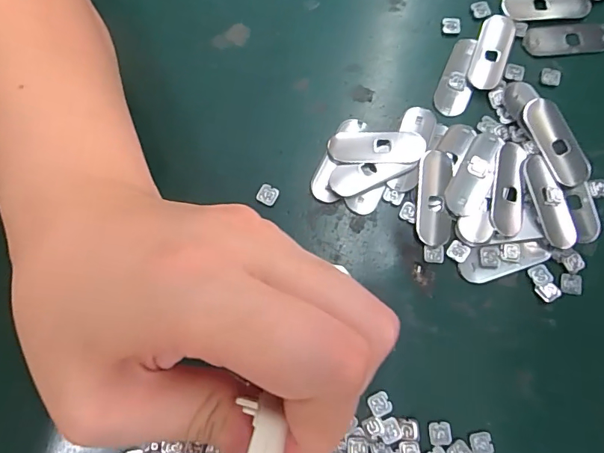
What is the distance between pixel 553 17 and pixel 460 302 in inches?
6.97

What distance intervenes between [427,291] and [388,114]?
0.329 ft

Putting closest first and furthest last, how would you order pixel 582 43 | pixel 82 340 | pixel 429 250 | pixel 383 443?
pixel 82 340, pixel 383 443, pixel 429 250, pixel 582 43

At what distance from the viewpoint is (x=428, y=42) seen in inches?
10.12

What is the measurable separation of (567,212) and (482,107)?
0.07 meters

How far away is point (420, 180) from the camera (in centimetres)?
23.2

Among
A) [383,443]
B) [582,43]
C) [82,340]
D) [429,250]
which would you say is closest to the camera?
[82,340]

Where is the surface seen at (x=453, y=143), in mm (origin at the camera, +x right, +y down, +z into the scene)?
(83, -45, 239)

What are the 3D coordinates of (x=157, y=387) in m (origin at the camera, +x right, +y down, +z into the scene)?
(-0.038, 0.042, 0.114)

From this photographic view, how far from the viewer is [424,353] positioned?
8.60 inches

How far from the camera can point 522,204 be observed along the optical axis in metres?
0.23

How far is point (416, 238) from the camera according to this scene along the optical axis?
230mm

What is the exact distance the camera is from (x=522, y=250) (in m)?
0.23

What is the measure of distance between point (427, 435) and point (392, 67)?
0.647 ft

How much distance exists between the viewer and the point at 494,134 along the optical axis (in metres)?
0.24

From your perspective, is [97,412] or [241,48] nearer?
[97,412]

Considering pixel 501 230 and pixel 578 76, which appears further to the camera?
pixel 578 76

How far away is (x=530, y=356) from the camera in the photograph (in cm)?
21.8

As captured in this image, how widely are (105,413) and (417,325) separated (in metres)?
0.16

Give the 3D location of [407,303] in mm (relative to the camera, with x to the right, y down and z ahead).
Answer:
(55, 40, 225)

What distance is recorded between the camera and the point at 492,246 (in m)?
0.23

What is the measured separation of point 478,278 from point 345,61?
0.14 metres

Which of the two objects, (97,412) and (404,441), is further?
(404,441)
